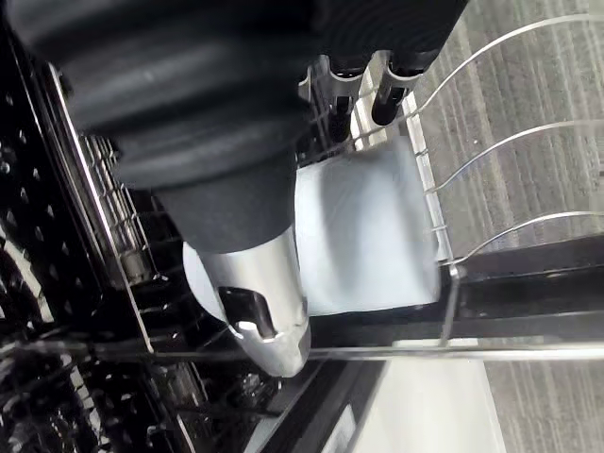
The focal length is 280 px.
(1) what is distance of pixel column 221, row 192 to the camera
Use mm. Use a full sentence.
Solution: The estimated depth of pixel column 221, row 192 from the camera is 57 mm.
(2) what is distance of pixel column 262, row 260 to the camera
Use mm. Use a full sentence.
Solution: The estimated depth of pixel column 262, row 260 from the camera is 69 mm.
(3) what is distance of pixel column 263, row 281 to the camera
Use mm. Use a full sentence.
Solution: The estimated depth of pixel column 263, row 281 from the camera is 72 mm.
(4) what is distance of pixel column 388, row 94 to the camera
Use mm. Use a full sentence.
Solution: The estimated depth of pixel column 388, row 94 from the camera is 145 mm.
